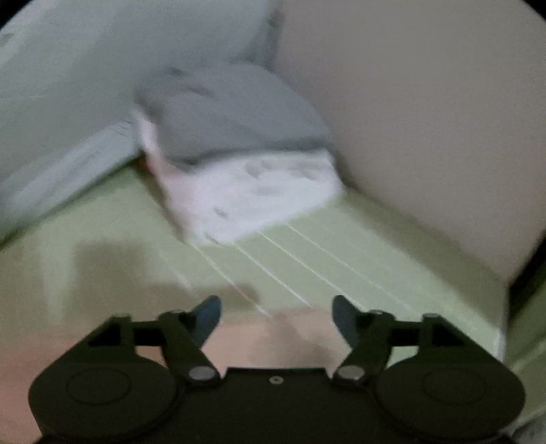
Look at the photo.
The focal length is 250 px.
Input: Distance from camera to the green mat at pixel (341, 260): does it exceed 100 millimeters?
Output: Yes.
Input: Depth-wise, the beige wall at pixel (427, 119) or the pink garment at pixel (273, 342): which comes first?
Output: pink garment
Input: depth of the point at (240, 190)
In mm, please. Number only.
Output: 267
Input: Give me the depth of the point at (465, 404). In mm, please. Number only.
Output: 35
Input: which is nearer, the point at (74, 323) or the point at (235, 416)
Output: point at (235, 416)
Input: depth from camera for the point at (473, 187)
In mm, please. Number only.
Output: 257
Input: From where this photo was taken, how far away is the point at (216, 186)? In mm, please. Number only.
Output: 264
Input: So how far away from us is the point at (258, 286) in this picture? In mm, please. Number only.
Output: 247
